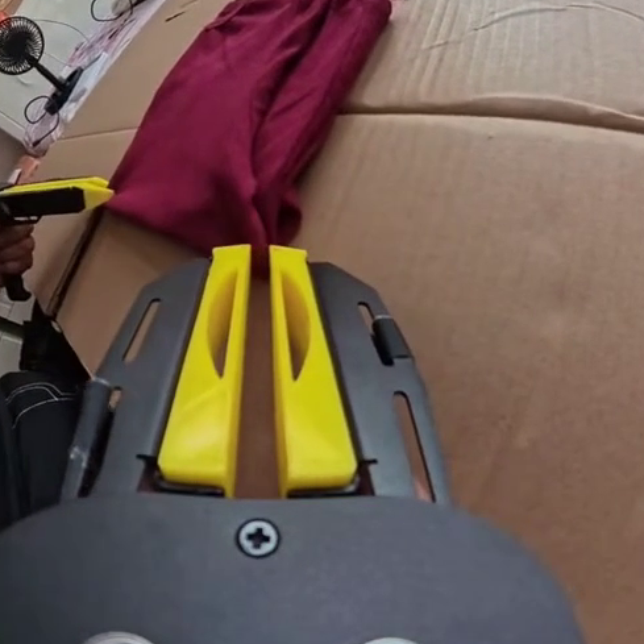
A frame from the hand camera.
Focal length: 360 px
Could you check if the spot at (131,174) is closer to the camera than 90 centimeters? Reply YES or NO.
YES.
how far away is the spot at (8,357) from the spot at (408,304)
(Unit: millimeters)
1855 millimeters.
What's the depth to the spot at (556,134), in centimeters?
20.5 centimeters.
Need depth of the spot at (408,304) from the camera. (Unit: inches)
9.1 inches.
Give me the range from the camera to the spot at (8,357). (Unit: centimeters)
130.8 centimeters.
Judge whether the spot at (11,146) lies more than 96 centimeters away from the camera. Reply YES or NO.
YES.
